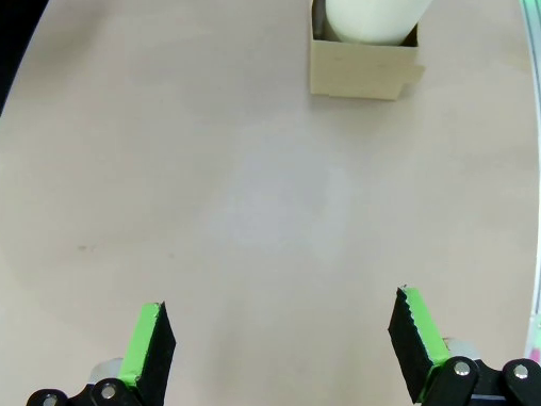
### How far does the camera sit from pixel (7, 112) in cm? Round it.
The depth is 39 centimetres.

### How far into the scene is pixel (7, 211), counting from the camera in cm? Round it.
It's roughly 36 centimetres from the lens.

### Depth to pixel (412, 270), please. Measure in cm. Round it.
It's 32 centimetres away.

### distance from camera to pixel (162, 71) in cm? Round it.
Pixel (162, 71) sits about 38 centimetres away.

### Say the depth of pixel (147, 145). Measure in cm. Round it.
36 centimetres.

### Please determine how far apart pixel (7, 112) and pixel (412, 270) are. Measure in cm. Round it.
Roughly 48 centimetres.

